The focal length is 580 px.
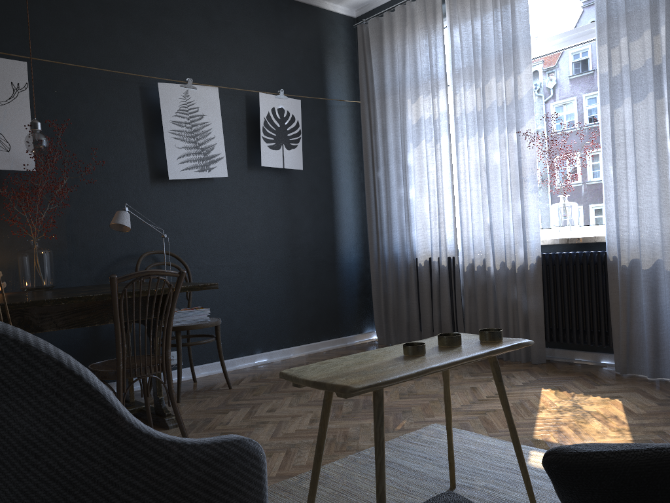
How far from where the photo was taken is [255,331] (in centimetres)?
451

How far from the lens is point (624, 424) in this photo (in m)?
2.59

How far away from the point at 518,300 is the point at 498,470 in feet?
6.48

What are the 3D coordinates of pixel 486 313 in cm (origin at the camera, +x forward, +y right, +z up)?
(421, 110, -38)

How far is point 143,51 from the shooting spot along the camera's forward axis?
3977 millimetres

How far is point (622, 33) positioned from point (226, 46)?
8.92 feet

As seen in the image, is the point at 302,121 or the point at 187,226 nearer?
the point at 187,226

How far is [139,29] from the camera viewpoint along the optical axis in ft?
13.0

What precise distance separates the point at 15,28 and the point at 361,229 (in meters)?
3.02

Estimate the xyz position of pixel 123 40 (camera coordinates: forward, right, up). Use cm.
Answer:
(389, -142, 148)

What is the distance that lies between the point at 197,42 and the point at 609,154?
2921mm

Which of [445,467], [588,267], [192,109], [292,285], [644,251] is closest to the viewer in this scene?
[445,467]

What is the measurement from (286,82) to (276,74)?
111mm

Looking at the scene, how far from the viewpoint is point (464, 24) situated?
4171 millimetres

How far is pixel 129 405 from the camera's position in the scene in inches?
130

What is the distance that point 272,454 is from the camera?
2.47 metres

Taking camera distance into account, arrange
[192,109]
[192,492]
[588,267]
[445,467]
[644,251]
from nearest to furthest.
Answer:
[192,492]
[445,467]
[644,251]
[588,267]
[192,109]

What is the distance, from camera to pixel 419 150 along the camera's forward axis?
15.1 ft

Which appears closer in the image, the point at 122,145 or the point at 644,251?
the point at 644,251

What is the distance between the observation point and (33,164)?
3.40m

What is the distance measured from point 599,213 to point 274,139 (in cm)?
243

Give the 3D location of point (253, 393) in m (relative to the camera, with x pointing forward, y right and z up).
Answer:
(3.58, -0.50, -0.82)
